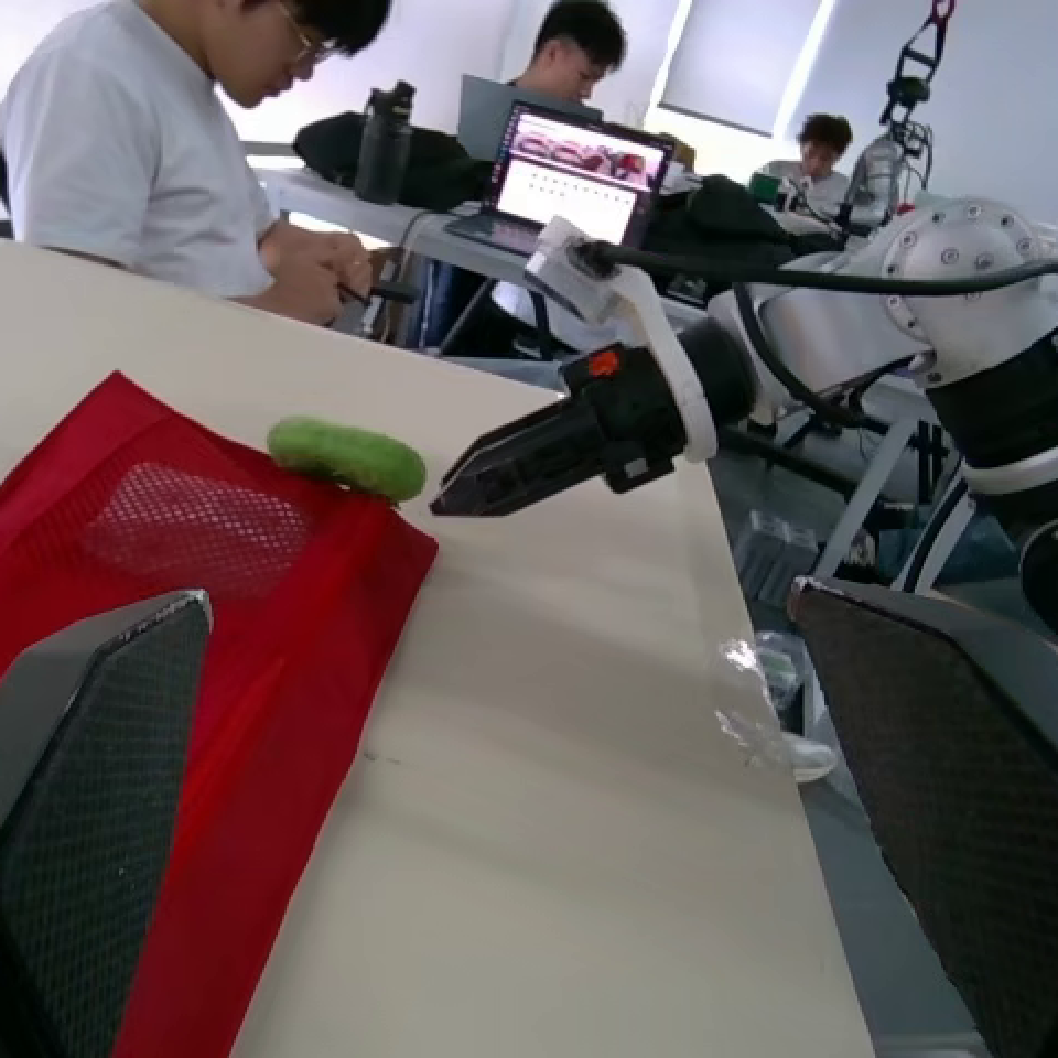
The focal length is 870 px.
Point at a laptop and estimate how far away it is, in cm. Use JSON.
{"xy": [585, 170], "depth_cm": 143.5}
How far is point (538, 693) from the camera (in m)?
0.342
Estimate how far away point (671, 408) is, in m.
0.343
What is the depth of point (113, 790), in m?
0.074
